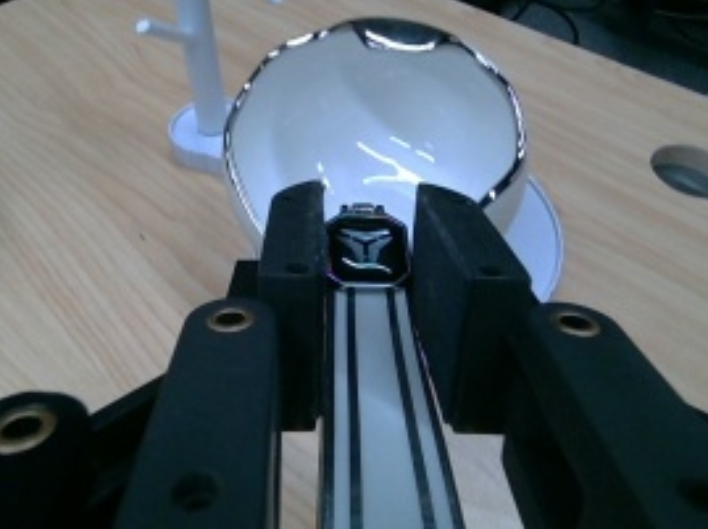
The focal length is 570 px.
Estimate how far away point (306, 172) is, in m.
0.303
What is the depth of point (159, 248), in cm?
32.3
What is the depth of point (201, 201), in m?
0.348
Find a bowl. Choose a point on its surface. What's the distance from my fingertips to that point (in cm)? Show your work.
Where the fingertips would meet: pixel (368, 246), depth ≈ 11.2 cm
Bowl: pixel (375, 109), depth ≈ 30.3 cm
Ahead = object depth - fingertip depth = 30.3 - 11.2 = 19.1 cm
Right of the fingertips ≈ 1.9 cm
Down from the fingertips ≈ -6.1 cm
Distance = √(ahead² + right² + down²) = √(19.1² + 1.9² + (-6.1)²) = 20.1 cm
